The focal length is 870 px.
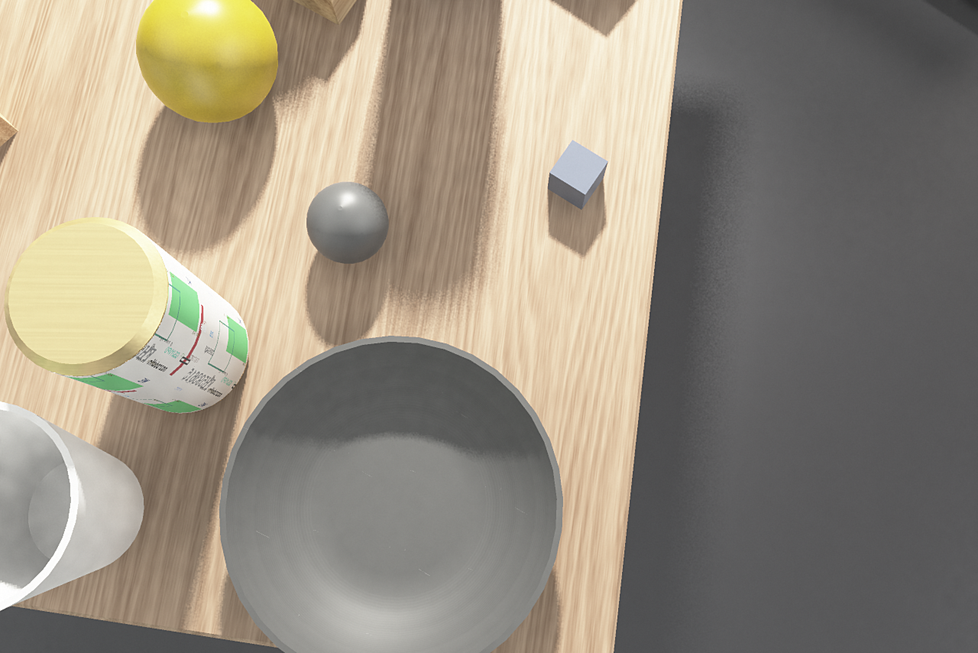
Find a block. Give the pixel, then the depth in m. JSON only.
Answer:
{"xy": [577, 174], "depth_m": 0.459}

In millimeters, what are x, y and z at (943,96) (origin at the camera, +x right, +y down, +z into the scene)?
(761, -385, 1457)

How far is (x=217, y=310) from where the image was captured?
1.356ft

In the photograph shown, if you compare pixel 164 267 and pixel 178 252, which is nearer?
pixel 164 267

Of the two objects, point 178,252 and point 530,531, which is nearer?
point 530,531

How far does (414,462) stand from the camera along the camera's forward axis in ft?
1.460

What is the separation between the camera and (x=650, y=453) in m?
1.332

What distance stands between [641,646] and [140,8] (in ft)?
3.572

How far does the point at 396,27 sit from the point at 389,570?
0.303 meters

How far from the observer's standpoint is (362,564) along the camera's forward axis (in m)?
0.434

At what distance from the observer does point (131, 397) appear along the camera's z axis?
0.401 metres

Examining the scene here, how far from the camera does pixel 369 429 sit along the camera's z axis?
0.449 meters

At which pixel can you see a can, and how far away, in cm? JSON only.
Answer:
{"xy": [124, 317], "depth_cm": 34.3}

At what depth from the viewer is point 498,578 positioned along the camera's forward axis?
42.2 cm

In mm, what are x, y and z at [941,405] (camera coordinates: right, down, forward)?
(698, 122, 1341)

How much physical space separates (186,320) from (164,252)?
3.0cm

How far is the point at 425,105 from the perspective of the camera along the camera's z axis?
1.621 ft

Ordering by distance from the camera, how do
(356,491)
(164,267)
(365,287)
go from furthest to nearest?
1. (365,287)
2. (356,491)
3. (164,267)

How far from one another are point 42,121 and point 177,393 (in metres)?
0.204
